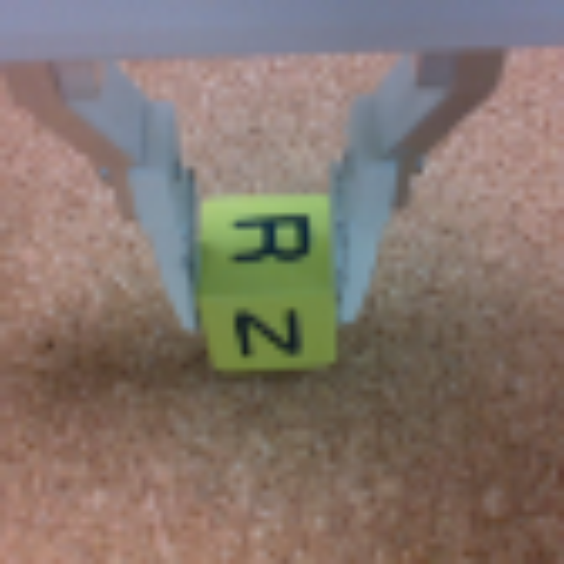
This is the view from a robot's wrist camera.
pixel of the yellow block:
(271,285)
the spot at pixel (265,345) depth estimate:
0.19m
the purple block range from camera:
purple block not visible
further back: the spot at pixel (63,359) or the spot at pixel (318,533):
the spot at pixel (63,359)
